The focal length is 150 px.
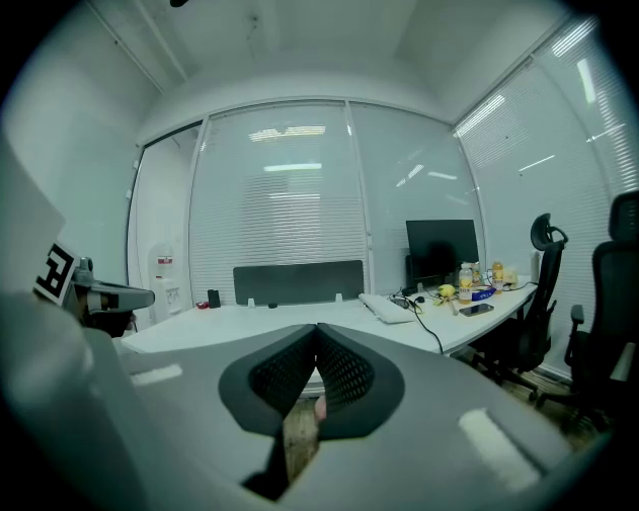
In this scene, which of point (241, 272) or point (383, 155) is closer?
point (241, 272)

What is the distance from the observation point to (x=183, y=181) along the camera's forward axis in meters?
1.395

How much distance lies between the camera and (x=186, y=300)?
872mm

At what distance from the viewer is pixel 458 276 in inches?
27.38

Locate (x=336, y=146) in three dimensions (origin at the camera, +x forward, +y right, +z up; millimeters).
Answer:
(936, 124, 774)

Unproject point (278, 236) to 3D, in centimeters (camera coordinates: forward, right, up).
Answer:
(91.3, -24.8, 11.8)

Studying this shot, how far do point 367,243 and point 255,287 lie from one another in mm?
738

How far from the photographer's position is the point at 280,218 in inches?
36.01

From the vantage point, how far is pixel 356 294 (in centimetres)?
89.8

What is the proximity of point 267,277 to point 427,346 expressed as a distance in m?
0.822

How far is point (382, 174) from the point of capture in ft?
3.094

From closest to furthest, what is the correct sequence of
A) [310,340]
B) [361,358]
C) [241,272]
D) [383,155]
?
1. [361,358]
2. [310,340]
3. [241,272]
4. [383,155]

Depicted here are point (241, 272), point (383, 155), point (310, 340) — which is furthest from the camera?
point (383, 155)

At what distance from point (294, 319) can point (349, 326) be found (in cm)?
26.5

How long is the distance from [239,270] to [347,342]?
0.942 m

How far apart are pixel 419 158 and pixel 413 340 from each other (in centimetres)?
126.9

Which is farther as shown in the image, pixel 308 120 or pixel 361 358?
pixel 308 120

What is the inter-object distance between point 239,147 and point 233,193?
0.391m

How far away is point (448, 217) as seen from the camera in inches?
37.74

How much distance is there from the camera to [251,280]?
0.876 m

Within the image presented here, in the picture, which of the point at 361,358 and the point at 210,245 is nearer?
the point at 361,358

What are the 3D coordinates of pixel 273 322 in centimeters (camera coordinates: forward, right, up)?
(66.1, -20.9, -31.0)

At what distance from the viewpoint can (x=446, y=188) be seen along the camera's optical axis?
958 millimetres
